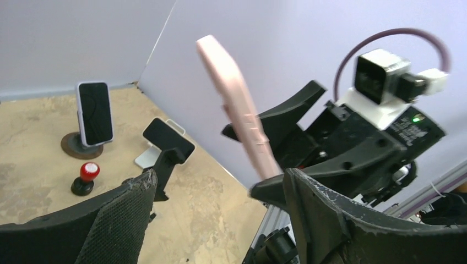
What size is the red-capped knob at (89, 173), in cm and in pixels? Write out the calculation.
True size ≈ 4.0 cm
Opposite edges: (89, 162), (89, 181)
Apparent size = 181 - 162 = 19 px
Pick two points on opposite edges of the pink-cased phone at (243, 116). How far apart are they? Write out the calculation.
True size ≈ 11.3 cm
Opposite edges: (207, 36), (271, 176)
Apparent size = √((271 - 207)² + (176 - 36)²) = 154 px
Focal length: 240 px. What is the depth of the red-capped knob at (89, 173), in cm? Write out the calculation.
Distance = focal length · true size / apparent size = 240 · 4.0 / 19 = 50.5 cm
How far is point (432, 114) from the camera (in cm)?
64.2
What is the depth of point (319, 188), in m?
0.11
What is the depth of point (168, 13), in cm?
85.6
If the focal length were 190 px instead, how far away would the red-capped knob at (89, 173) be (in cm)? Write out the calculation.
Distance = focal length · true size / apparent size = 190 · 4.0 / 19 = 40.0 cm
